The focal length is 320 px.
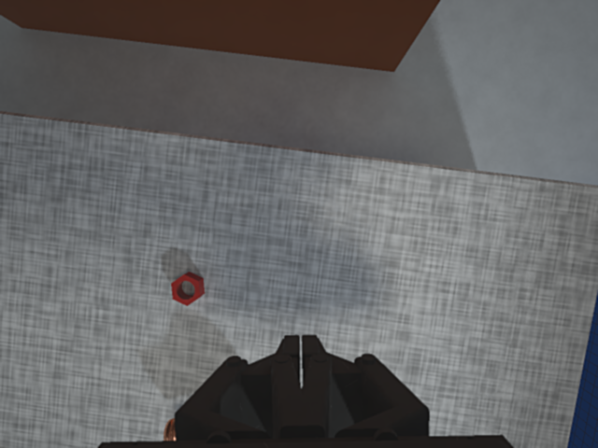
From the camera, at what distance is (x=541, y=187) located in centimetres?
17.9

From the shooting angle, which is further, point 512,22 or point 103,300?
point 512,22

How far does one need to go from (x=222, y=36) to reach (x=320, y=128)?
12.91 inches

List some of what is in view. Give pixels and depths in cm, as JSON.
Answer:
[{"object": "nut", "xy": [181, 294], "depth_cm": 18.5}]

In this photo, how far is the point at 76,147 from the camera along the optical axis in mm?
186

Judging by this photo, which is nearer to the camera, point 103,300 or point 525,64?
point 103,300

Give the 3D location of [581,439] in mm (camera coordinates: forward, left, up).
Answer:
(500, -445, -339)

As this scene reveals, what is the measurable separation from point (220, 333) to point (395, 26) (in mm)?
699

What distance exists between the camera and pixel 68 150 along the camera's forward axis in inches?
7.33

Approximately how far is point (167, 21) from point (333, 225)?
0.805 meters

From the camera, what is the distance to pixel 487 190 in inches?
7.09

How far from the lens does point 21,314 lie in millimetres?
193

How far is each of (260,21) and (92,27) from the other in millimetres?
470

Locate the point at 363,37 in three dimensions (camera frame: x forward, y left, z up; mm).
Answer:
(705, -144, 414)

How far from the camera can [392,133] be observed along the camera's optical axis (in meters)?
0.865

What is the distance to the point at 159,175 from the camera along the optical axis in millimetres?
185

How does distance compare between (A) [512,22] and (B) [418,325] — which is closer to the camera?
(B) [418,325]

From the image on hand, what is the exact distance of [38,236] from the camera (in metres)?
0.190
